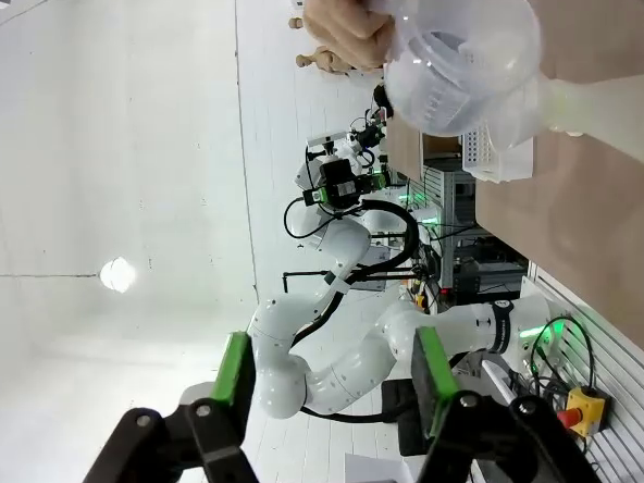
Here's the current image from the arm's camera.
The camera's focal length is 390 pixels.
**Which has the larger depth value, the point at [276, 22] or the point at [73, 281]? Answer in a sentence.**
My answer is the point at [73, 281].

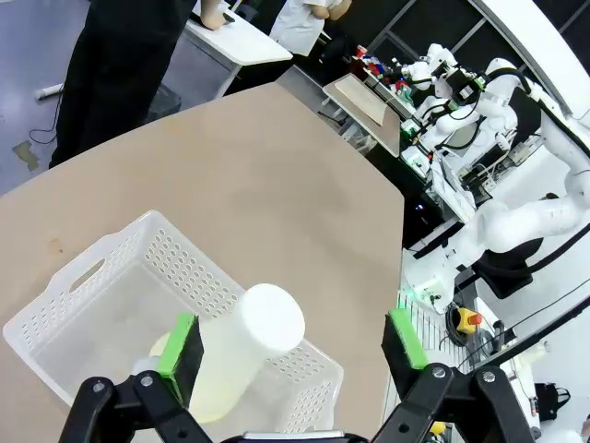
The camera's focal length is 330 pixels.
**Which has the larger depth value, the point at [117, 343] or the point at [32, 153]? Answer in a sentence.**
My answer is the point at [32, 153].

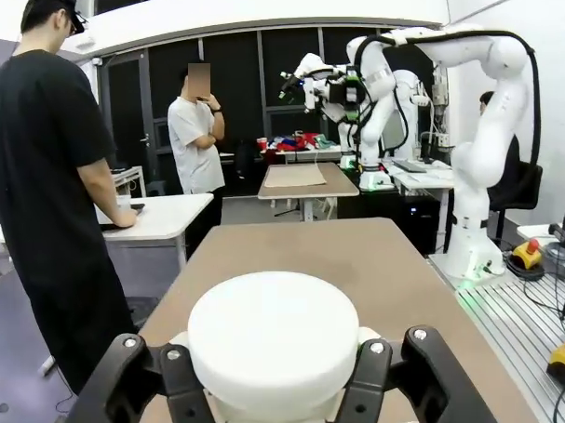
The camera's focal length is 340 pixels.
**Which has the larger depth value, the point at [388, 244] or the point at [503, 0]? Answer in a sentence.**
My answer is the point at [503, 0].

